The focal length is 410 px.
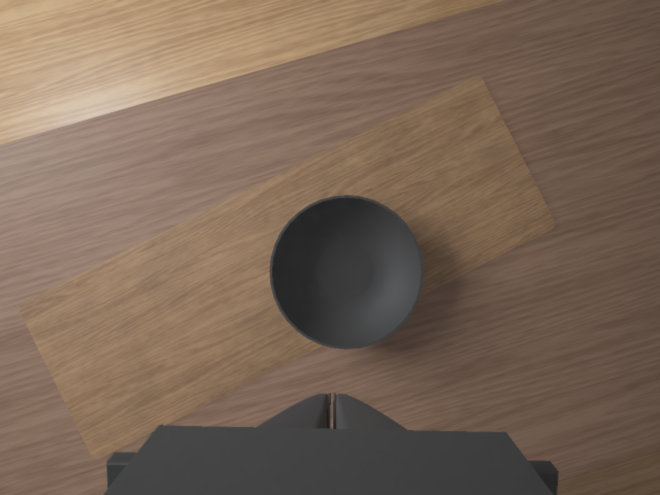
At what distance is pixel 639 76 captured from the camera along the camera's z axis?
0.527 m

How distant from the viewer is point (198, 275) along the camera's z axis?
0.517 metres

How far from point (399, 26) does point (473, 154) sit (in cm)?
80.1

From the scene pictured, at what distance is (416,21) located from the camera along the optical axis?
1.149 meters

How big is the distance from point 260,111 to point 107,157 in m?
0.201

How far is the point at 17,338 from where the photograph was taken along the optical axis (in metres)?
0.515

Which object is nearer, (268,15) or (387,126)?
(387,126)

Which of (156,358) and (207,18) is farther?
(207,18)

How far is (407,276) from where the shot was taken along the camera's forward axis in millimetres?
493

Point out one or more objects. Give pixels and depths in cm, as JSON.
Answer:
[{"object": "bowl", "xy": [347, 271], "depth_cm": 51.5}]

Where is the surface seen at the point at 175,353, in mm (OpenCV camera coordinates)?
(-194, 133, 516)

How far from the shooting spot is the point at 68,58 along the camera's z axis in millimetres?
1139

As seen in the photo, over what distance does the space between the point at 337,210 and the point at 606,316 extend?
1.208 ft

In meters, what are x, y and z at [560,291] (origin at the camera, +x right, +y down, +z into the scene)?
(0.293, 0.056, 0.522)

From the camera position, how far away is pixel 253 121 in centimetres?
52.1

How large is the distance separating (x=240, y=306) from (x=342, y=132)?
0.256 meters

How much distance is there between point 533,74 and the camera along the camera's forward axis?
20.68 inches
